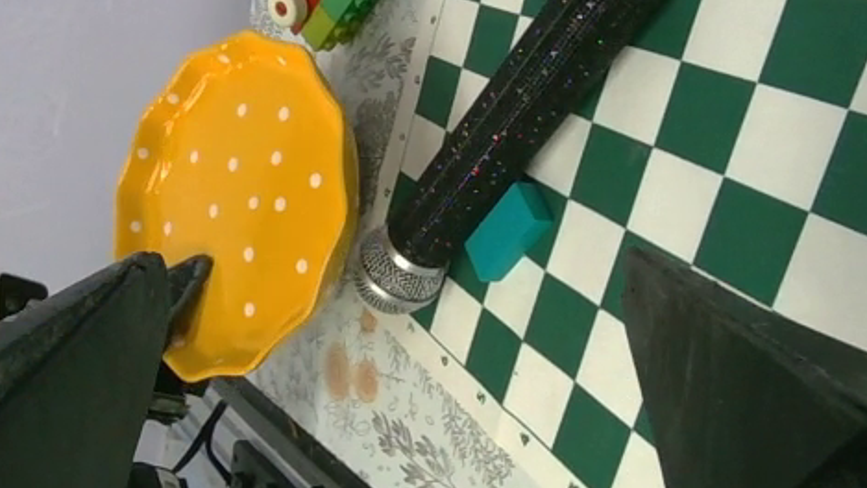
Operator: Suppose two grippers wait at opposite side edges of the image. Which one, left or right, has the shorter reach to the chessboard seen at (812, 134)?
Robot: right
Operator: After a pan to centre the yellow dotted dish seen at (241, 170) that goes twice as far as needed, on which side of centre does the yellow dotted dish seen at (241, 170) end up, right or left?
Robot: right
